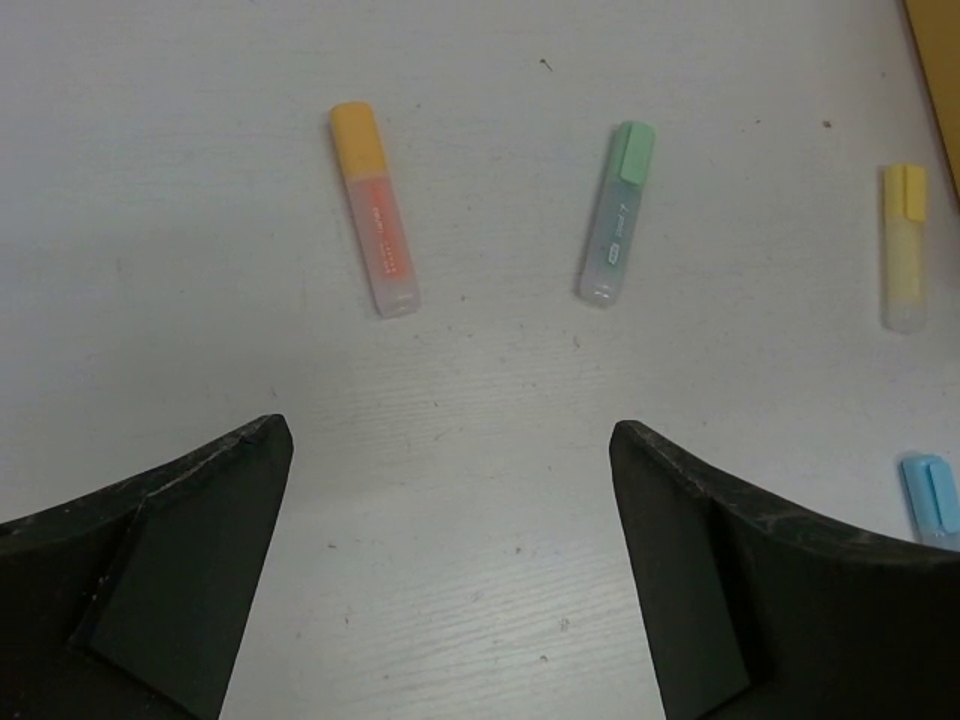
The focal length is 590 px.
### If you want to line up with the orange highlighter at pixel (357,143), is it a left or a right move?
Left

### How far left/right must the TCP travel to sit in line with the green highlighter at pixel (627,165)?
Right: 9.7 centimeters

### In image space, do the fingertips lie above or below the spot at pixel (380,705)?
Above

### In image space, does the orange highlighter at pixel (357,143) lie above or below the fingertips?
Above

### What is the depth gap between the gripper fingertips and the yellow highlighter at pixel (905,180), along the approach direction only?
~26.3 centimeters

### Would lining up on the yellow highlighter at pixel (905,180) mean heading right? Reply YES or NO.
YES

